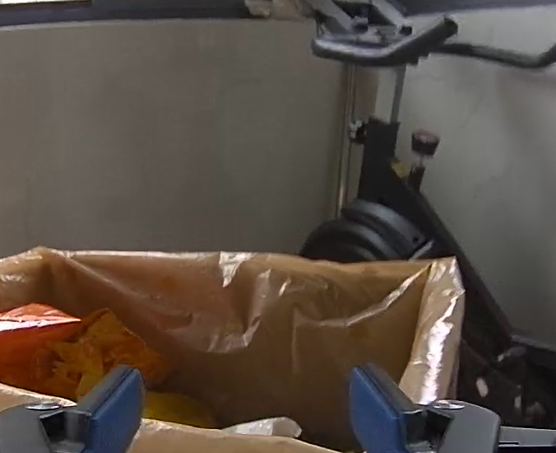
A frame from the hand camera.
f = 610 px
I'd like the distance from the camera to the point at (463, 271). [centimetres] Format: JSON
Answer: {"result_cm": 111}
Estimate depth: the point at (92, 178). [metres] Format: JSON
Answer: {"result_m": 1.28}
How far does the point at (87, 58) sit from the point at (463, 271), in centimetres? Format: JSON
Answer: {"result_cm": 89}
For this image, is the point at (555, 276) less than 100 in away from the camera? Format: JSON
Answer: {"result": true}
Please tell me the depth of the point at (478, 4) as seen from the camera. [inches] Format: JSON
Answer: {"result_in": 56}
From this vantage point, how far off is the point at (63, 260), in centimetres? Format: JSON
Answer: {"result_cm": 42}
